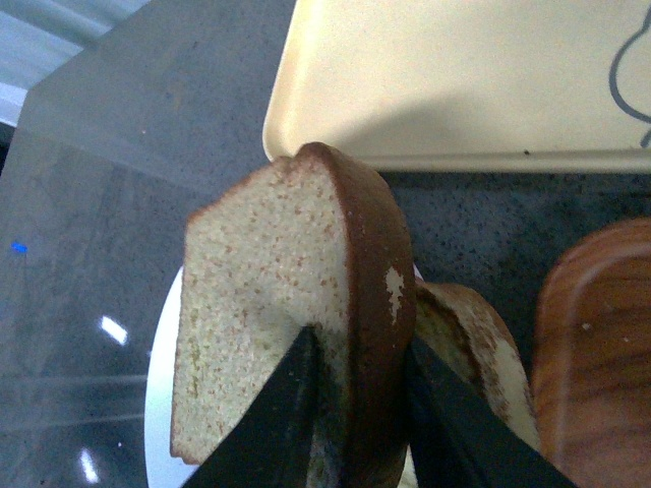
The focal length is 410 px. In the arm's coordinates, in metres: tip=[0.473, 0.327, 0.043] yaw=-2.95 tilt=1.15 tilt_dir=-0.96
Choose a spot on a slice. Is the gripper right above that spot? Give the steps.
Slice: at (259, 306)
Spot straight below the gripper: (357, 339)
Error right in the picture: about -0.025 m
Error up in the picture: about 0.011 m
Picture right, in the arm's axes = (cos(yaw), sin(yaw)) = (cos(-2.95), sin(-2.95)) = (-0.982, -0.190)
Picture up, in the arm's axes = (-sin(yaw), cos(yaw)) = (0.190, -0.982)
Move = error right * picture right + error up * picture up = -0.025 * (-0.982, -0.190) + 0.011 * (0.190, -0.982) = (0.027, -0.006) m
Goal = tip + move = (0.473, 0.327) + (0.027, -0.006) = (0.500, 0.321) m
Length of the move = sqrt(0.027^2 + (-0.006)^2) = 0.028 m
Lined up (within 0.02 m)? 0.028 >= 0.02, so no
